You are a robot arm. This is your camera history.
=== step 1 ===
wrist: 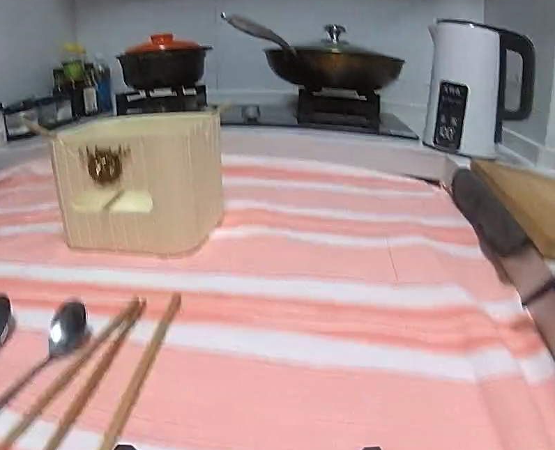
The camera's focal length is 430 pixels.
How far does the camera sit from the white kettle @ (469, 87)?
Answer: Approximately 650 millimeters.
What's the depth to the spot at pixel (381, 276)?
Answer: Approximately 379 millimeters.
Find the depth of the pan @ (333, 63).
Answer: Approximately 847 millimeters.
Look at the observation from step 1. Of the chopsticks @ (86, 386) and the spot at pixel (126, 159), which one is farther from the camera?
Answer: The spot at pixel (126, 159).
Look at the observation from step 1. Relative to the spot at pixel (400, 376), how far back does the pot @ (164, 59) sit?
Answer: Approximately 690 millimeters.
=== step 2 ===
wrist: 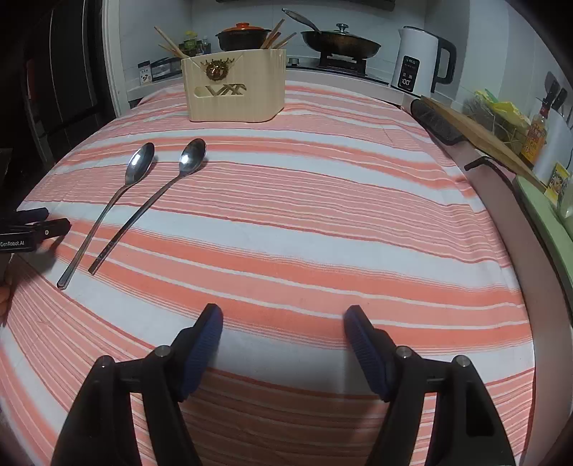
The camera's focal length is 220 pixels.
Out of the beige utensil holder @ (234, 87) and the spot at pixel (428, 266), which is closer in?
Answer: The spot at pixel (428, 266).
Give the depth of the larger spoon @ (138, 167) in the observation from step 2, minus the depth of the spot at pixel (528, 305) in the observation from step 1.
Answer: -82 millimeters.
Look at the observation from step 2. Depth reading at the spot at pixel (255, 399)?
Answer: Approximately 92 millimeters.
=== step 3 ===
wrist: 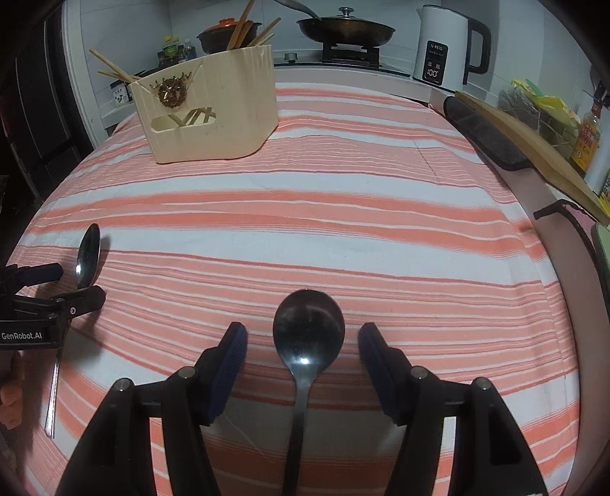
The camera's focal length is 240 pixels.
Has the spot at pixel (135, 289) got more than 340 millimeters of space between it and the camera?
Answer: No.
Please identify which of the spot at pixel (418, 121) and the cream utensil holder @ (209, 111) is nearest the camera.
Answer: The cream utensil holder @ (209, 111).
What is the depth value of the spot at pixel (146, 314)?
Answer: Approximately 129 millimeters.
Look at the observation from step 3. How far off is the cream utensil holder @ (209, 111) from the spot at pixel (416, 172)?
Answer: Approximately 227 millimeters.
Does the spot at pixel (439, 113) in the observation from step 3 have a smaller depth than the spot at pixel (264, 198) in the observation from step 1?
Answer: Yes.
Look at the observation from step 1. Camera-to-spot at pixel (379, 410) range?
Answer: Approximately 231 millimeters.
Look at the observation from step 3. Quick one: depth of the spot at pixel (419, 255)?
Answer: Approximately 149 millimeters.
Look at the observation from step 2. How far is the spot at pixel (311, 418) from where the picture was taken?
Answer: Approximately 86 millimeters.
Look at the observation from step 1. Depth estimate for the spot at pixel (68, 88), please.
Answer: Approximately 1168 millimeters.
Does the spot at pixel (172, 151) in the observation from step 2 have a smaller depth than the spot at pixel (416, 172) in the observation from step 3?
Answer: No.
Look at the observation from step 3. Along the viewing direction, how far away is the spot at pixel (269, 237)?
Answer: Approximately 163 millimeters.
